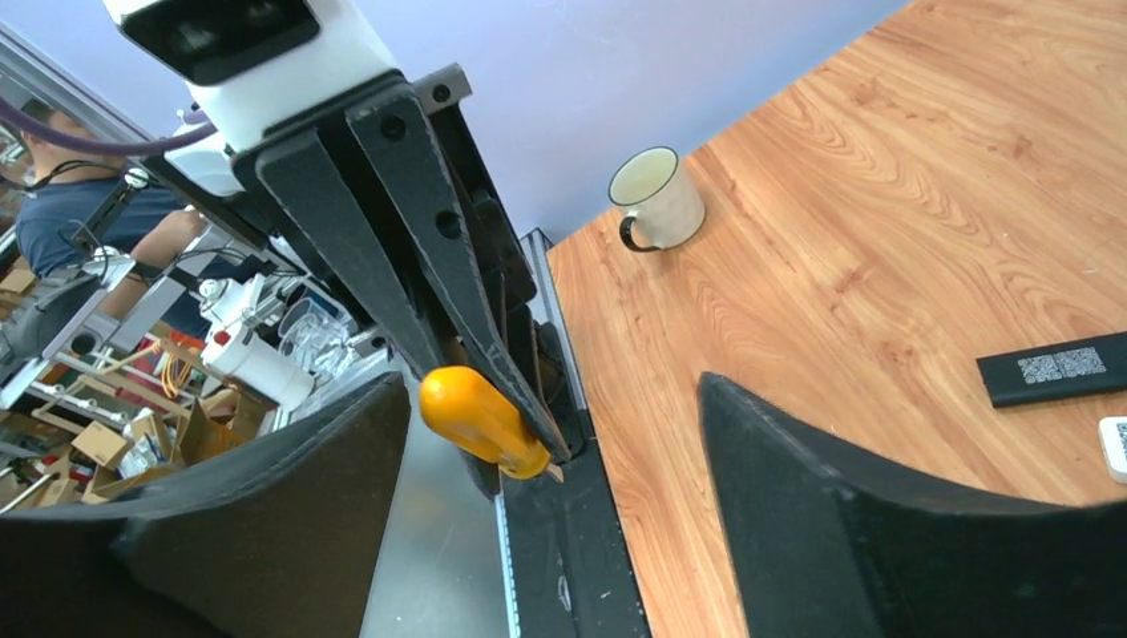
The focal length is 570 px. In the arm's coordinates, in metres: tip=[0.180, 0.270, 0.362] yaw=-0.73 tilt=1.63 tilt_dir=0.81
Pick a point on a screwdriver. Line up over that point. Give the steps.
Screwdriver: at (467, 411)
Where the gripper would land: below the picture
Error right in the picture ≈ -0.022 m
Error up in the picture ≈ -0.001 m
Picture right, in the arm's axes = (cos(yaw), sin(yaw)) = (cos(-0.73), sin(-0.73)) = (0.745, -0.667)
Picture up, in the arm's axes = (-sin(yaw), cos(yaw)) = (0.667, 0.745)
Move = error right × picture right + error up × picture up = -0.022 × (0.745, -0.667) + (-0.001) × (0.667, 0.745) = (-0.017, 0.014) m
New position = tip + move = (0.180, 0.270) + (-0.017, 0.014) = (0.163, 0.284) m
Length of the move = √((-0.017)² + 0.014²) = 0.022 m
Already lined up (within 0.02 m)? 0.022 ≥ 0.02, so no
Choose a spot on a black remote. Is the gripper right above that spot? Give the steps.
Black remote: at (1062, 371)
Where the gripper would land: below the picture
Error right in the picture ≈ 0.192 m
Error up in the picture ≈ 0.142 m
Picture right, in the arm's axes = (cos(yaw), sin(yaw)) = (cos(-0.73), sin(-0.73)) = (0.745, -0.667)
Picture up, in the arm's axes = (-sin(yaw), cos(yaw)) = (0.667, 0.745)
Move = error right × picture right + error up × picture up = 0.192 × (0.745, -0.667) + 0.142 × (0.667, 0.745) = (0.238, -0.022) m
New position = tip + move = (0.180, 0.270) + (0.238, -0.022) = (0.418, 0.248) m
Length of the move = √(0.238² + (-0.022)²) = 0.239 m
Lined up (within 0.02 m)? 0.239 ≥ 0.02, so no
